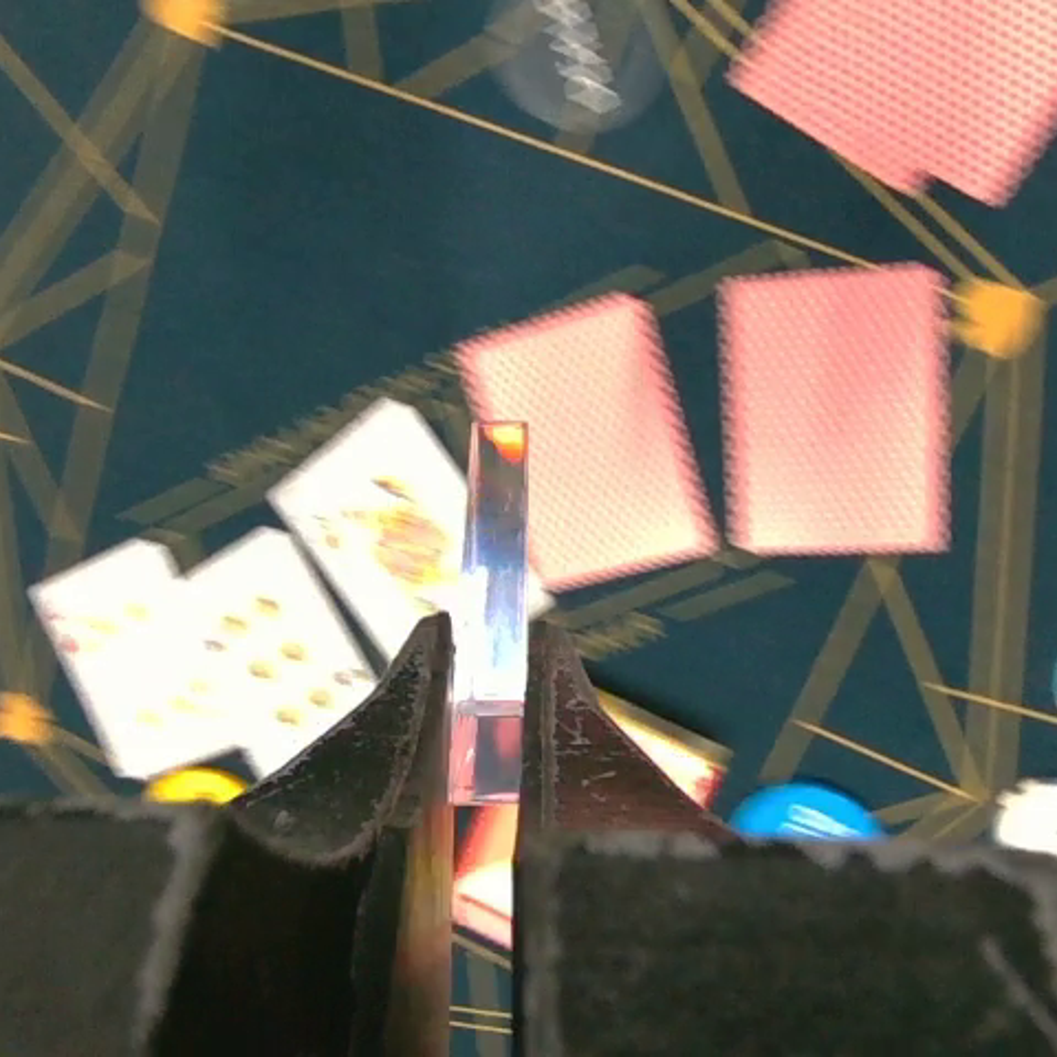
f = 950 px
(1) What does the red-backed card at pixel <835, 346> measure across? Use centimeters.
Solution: roughly 7 cm
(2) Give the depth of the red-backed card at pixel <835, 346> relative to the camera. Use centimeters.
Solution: roughly 30 cm
